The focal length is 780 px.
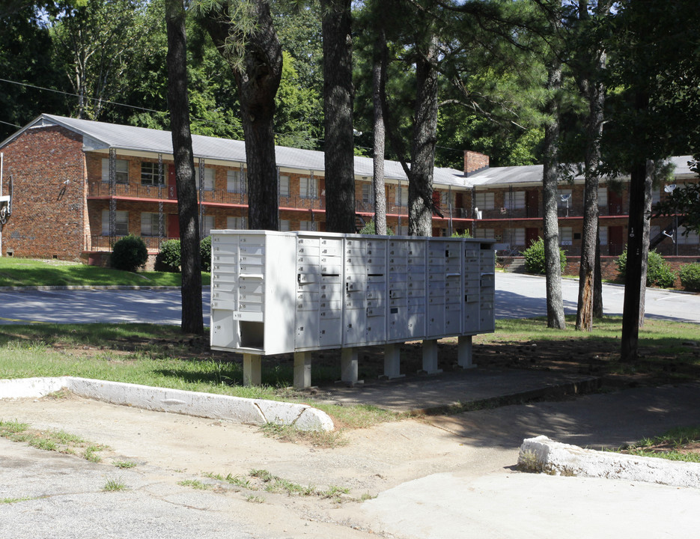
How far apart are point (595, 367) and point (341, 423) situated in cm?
631

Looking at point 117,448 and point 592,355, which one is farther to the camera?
point 592,355

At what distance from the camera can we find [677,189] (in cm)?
1055

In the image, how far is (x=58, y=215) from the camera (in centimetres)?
4000

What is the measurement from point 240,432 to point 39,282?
22289mm

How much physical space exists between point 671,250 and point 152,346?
1697 inches

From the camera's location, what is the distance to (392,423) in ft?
25.9

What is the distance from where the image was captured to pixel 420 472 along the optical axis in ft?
21.5

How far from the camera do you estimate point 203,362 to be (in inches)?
436

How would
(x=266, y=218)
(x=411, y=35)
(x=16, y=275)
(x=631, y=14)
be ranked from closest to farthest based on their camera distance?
(x=631, y=14) → (x=266, y=218) → (x=411, y=35) → (x=16, y=275)

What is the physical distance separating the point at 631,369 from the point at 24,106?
45221mm

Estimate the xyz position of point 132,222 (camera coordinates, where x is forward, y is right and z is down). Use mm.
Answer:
(41969, -11715, -2525)

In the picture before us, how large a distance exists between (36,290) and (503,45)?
1809 cm

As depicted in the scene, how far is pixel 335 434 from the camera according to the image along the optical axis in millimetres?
7320

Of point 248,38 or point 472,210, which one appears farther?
point 472,210

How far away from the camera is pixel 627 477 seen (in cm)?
591

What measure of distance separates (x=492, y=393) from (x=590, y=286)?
438 inches

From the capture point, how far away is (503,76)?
1664cm

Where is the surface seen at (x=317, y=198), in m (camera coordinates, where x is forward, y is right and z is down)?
(50.97, -2.11, -4.64)

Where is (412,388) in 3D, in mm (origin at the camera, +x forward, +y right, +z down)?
(9672, 773, 1485)

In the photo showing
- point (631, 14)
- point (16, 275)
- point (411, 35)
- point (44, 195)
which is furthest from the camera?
point (44, 195)

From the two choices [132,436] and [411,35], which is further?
[411,35]

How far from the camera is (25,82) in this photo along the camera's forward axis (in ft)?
160
